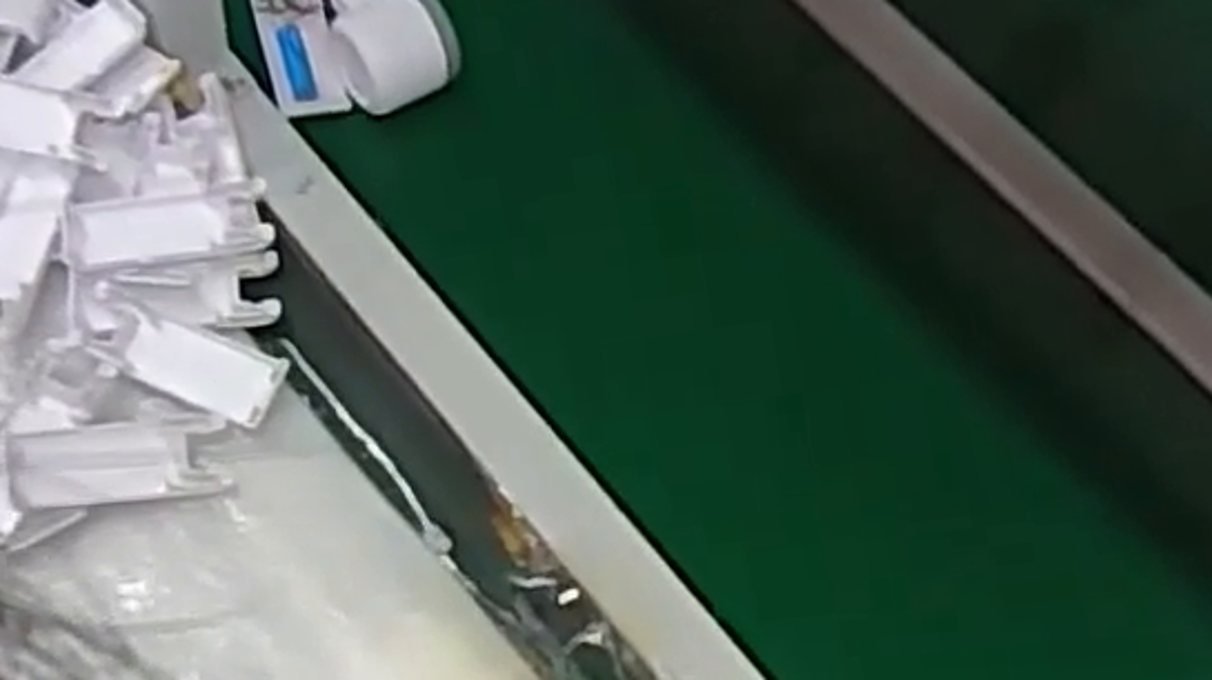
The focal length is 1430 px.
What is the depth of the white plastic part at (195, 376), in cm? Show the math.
Edges: (129, 334), (275, 398)
True span ≈ 8.0 cm
Apparent span = sqrt((275 - 129)^2 + (398 - 334)^2) = 159 px
Depth = focal length * true span / apparent span = 1430 * 8.0 / 159 = 71.9 cm
